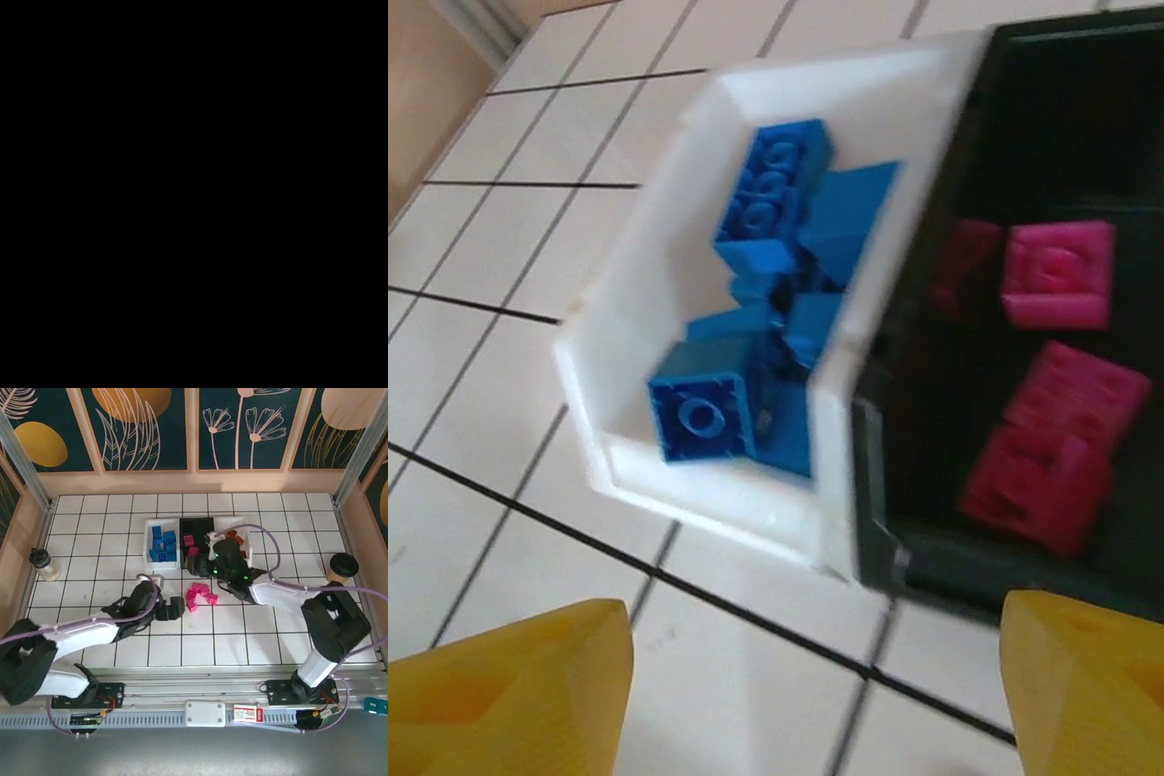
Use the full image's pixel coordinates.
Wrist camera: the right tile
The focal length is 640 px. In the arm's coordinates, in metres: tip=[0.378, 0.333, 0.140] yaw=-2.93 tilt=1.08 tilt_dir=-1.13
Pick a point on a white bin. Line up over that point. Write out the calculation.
White bin: at (750, 485)
Going straight down, the gripper lands at: (981, 716)
Gap right in the picture ~ -0.054 m
Gap up in the picture ~ 0.067 m
Picture right, in the arm's axes = (cos(yaw), sin(yaw)) = (cos(-2.93), sin(-2.93)) = (-0.978, -0.210)
Picture up, in the arm's axes = (-sin(yaw), cos(yaw)) = (0.210, -0.978)
Move = gap right * picture right + gap up * picture up = -0.054 * (-0.978, -0.210) + 0.067 * (0.210, -0.978) = (0.067, -0.054) m
Target = tip + move = (0.378, 0.333) + (0.067, -0.054) = (0.445, 0.279) m
Distance to move = sqrt(0.067**2 + (-0.054)**2) = 0.086 m
Already lined up (within 0.02 m)? 0.086 >= 0.02, so no
